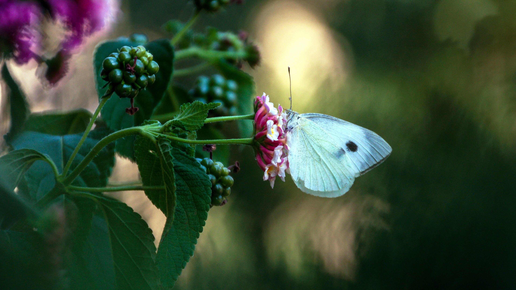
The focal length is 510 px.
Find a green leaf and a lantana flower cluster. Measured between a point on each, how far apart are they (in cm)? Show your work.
Green leaf: at (183, 217), depth ≈ 13.9 cm
Lantana flower cluster: at (271, 139), depth ≈ 14.8 cm
Offset across the image ≈ 3.2 cm
Depth offset = 14.8 - 13.9 = 0.9 cm
Total distance = √(offset across the image² + depth offset²) = √(3.2² + 0.9²) = 3.3 cm
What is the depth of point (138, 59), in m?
0.142
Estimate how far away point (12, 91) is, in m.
0.163
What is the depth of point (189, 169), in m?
0.140
